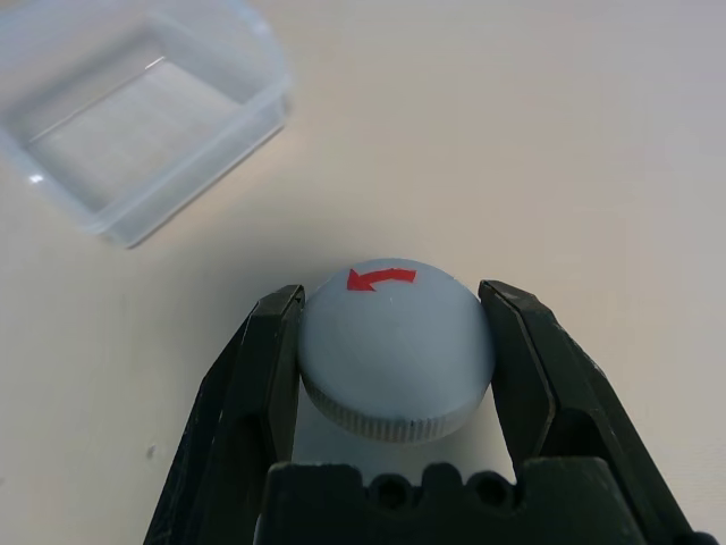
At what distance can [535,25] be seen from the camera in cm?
23.5

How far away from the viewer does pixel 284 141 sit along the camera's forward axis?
0.204 metres

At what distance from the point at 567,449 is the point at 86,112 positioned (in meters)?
0.250

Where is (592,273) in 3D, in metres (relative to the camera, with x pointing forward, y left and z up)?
(0.161, -0.086, 0.000)

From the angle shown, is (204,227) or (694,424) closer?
(694,424)

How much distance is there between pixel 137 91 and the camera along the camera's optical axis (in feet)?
0.751

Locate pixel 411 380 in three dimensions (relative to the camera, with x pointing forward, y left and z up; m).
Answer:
(0.102, -0.013, -0.025)

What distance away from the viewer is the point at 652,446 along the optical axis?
0.130 m

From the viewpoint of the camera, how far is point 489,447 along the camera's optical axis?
0.135 meters

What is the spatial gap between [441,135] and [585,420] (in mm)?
150

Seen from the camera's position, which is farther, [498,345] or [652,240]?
[652,240]

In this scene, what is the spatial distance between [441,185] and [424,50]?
0.299 feet

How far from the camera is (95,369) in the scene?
0.499ft

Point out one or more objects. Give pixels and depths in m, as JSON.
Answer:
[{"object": "round grey cap", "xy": [396, 345], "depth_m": 0.107}, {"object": "box", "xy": [143, 114], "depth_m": 0.220}]

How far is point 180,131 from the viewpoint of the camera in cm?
21.4

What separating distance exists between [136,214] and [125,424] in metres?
0.086

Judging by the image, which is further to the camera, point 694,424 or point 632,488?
point 694,424

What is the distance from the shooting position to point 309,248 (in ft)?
0.569
